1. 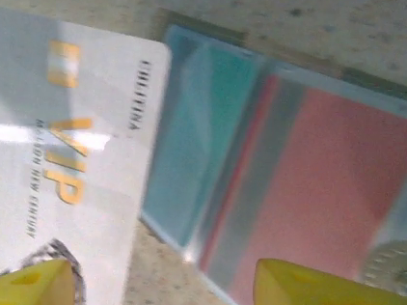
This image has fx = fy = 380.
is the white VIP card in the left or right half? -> Left.
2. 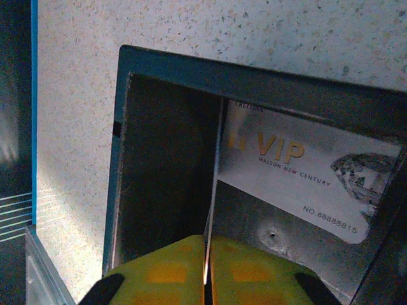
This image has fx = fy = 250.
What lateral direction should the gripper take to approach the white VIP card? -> Right.
